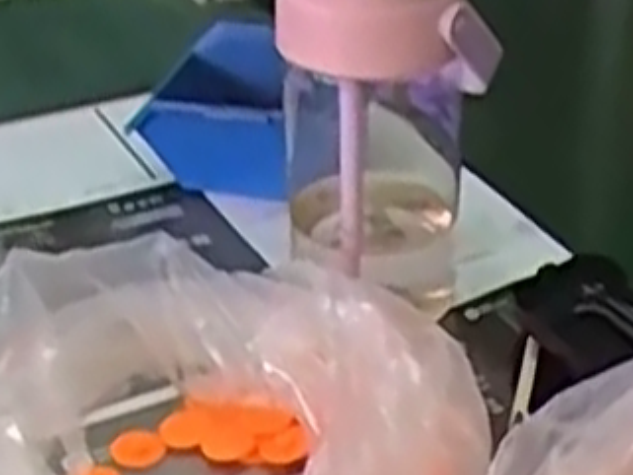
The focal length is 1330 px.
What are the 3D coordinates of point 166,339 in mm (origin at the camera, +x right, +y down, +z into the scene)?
(-64, 44, 574)

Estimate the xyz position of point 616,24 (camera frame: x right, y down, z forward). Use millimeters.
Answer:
(281, -200, 1241)

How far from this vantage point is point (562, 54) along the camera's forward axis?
4.319 ft

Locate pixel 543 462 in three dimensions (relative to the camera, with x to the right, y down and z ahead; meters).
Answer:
(0.075, 0.074, 0.434)

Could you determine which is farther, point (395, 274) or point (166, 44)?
point (166, 44)

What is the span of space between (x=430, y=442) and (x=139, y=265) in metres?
0.166

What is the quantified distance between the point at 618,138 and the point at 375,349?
85.1 cm

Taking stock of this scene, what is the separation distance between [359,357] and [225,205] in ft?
0.931

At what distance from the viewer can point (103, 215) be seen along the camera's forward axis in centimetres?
72.6

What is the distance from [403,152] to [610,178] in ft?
1.971

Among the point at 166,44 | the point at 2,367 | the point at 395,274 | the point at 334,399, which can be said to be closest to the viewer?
the point at 334,399

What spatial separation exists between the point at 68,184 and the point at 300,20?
1.040ft

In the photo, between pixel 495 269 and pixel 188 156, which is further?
pixel 188 156

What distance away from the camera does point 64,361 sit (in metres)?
0.537

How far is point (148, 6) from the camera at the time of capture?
39.02 inches

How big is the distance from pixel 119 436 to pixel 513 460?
21.3 cm

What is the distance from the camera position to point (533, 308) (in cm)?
57.0

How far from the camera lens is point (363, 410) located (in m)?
0.451

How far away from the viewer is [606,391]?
1.438 ft

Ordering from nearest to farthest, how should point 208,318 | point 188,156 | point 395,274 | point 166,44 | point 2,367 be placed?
point 2,367 → point 208,318 → point 395,274 → point 188,156 → point 166,44

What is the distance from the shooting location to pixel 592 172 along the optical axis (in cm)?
131.3

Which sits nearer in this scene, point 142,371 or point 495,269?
point 142,371

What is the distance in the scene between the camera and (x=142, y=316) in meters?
0.562
